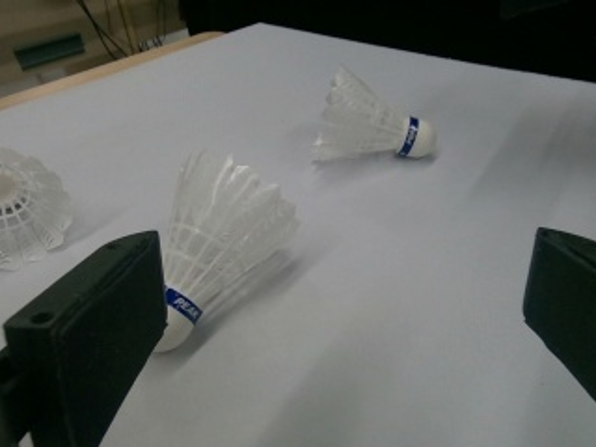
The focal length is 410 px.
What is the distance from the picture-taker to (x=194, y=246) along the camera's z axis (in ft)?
0.552

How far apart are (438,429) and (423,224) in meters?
0.113

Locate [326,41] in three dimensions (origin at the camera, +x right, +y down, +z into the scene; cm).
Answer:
(3.5, -22.0, 48.9)

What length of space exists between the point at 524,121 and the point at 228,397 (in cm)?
29.9

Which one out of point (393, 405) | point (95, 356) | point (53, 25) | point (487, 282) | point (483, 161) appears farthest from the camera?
point (53, 25)

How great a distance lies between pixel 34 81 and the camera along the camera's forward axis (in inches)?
50.36

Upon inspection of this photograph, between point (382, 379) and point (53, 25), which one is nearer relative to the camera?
point (382, 379)

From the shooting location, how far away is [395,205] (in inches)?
9.43

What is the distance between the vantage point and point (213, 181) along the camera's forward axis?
17.4 cm

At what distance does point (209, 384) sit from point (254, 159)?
0.167 metres

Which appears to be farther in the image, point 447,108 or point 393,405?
point 447,108

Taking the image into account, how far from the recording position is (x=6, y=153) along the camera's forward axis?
196 mm

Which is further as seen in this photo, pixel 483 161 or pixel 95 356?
pixel 483 161

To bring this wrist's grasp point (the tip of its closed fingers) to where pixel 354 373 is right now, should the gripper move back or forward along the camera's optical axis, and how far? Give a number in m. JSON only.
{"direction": "forward", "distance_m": 0.046}

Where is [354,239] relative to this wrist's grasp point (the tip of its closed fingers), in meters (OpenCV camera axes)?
(0.020, 0.001, 0.106)

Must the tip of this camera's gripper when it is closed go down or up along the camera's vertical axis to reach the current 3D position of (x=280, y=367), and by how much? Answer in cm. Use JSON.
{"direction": "down", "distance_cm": 5.0}

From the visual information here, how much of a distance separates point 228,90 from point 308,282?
0.251 meters

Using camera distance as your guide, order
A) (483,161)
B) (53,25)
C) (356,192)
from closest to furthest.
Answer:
(356,192)
(483,161)
(53,25)

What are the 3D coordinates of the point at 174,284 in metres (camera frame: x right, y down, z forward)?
(-0.050, 0.024, 0.163)

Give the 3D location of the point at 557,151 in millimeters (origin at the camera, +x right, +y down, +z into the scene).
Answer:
(182, -50, 280)

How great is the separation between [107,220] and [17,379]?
7.70 inches

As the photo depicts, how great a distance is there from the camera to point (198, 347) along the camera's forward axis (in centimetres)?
17.1

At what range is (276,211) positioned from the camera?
0.578 feet

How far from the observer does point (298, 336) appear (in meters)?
0.173

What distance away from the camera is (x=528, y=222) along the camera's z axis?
0.223 metres

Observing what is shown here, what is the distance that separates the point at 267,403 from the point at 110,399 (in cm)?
9.1

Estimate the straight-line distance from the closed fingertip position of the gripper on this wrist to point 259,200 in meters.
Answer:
0.070
